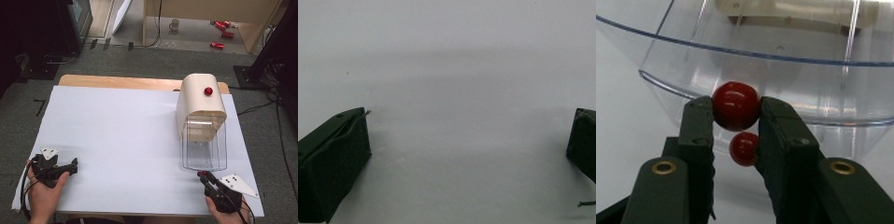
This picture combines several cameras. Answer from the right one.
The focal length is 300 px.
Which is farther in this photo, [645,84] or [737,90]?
[645,84]

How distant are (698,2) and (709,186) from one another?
24.9 cm

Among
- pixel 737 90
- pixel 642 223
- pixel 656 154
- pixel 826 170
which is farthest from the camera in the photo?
pixel 656 154

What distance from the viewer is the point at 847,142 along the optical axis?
191 millimetres

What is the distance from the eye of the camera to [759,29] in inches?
10.21

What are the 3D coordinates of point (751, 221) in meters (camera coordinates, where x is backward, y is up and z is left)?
(-0.163, -0.059, -0.003)

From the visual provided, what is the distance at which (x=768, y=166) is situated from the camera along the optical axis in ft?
0.298

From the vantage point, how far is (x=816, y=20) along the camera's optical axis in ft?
0.852

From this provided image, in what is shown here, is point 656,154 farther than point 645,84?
No

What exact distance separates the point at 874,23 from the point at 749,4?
0.355ft

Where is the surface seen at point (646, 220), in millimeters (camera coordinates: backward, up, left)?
(-52, -20, 18)

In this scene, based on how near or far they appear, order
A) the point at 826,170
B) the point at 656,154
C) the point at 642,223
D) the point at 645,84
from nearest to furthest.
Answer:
the point at 642,223 < the point at 826,170 < the point at 656,154 < the point at 645,84

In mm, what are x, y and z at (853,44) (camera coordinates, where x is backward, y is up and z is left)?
(-243, 54, -86)

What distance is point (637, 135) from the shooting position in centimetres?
19.7

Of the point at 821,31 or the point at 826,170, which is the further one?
the point at 821,31

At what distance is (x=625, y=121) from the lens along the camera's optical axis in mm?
204

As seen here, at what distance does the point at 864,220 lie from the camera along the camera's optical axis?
0.057 m

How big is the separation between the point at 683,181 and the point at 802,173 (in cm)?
3.0

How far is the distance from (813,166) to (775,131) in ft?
0.045

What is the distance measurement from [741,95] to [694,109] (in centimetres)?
1.6

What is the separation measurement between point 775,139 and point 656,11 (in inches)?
9.86

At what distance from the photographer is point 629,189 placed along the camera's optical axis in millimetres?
174

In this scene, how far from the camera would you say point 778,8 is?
0.271 m
